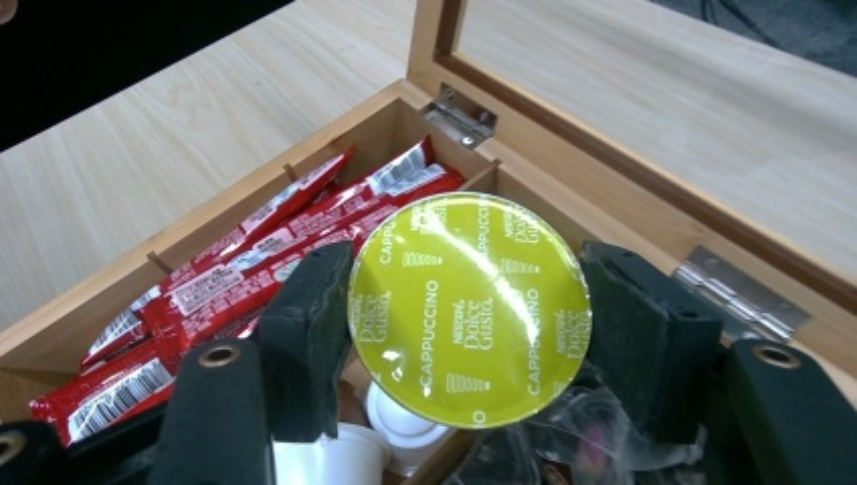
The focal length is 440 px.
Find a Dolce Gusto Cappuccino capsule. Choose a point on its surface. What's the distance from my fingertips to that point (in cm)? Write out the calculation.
Where the fingertips would meet: at (462, 267), depth ≈ 11.2 cm
Dolce Gusto Cappuccino capsule: at (471, 316), depth ≈ 8.4 cm
Forward = object depth − fingertip depth = 8.4 − 11.2 = -2.8 cm
Right of the fingertips ≈ 0.0 cm
Down from the fingertips ≈ 0.8 cm
Total distance = √(forward² + right² + down²) = √((-2.8)² + 0.0² + 0.8²) = 2.9 cm
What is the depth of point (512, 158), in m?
0.195
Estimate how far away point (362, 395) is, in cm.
17.9
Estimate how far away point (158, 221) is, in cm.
29.7
